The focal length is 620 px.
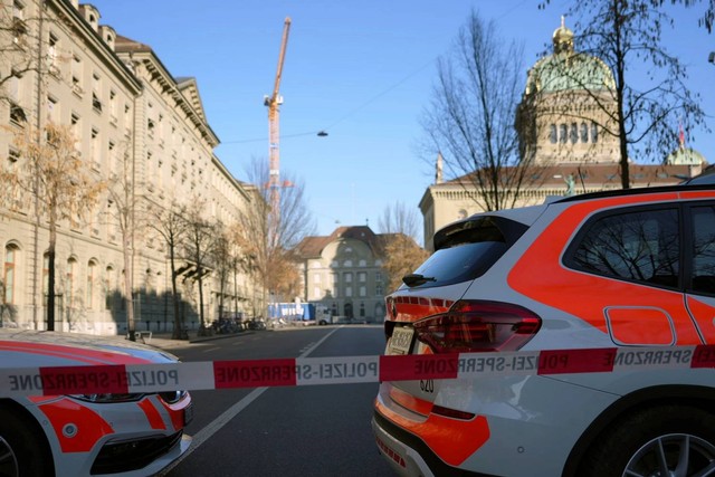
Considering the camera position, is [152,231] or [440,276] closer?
[440,276]

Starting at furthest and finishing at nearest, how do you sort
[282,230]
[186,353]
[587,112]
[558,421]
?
[282,230] → [186,353] → [587,112] → [558,421]

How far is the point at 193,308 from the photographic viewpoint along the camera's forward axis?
55.0 metres

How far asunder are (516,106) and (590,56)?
497 cm

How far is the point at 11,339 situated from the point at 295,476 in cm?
217

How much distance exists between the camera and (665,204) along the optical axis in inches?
127

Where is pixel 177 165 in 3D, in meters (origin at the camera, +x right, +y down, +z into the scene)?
(-14.32, -5.76, 49.03)

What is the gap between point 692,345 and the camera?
2.81 m

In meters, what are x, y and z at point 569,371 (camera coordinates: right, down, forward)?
(0.94, 0.59, 2.75)

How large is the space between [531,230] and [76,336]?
323 cm

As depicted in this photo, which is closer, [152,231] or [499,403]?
[499,403]

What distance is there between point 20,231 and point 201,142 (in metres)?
34.6

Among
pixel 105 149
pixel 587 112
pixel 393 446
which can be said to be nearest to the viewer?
pixel 393 446

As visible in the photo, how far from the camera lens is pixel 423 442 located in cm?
294

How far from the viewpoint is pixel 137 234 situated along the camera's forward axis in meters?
29.3

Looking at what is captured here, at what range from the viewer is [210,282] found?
60.0 meters

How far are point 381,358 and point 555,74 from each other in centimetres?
1274

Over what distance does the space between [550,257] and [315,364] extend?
51.9 inches

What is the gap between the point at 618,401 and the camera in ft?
9.08

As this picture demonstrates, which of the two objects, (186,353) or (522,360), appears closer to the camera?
(522,360)

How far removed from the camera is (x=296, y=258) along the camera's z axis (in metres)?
67.2

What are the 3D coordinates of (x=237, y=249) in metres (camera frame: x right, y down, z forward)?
(-9.70, 0.90, 49.91)

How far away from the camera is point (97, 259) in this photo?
33281mm
